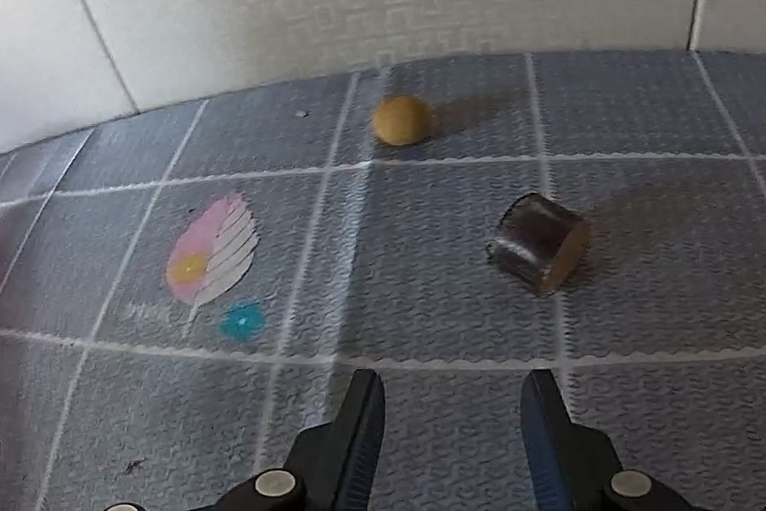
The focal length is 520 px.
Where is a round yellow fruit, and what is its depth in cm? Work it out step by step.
Location: (400, 120)
Opposite edges: (371, 121), (431, 121)
Apparent size = 431 − 371 = 60 px
Actual size ≈ 3.0 cm
Distance = focal length × actual size ÷ apparent size = 520 × 3.0 ÷ 60 = 26.0 cm
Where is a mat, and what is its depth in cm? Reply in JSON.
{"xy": [676, 417], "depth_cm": 15.8}
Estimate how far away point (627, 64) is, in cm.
29.0
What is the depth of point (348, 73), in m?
0.315
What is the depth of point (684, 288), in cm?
19.0
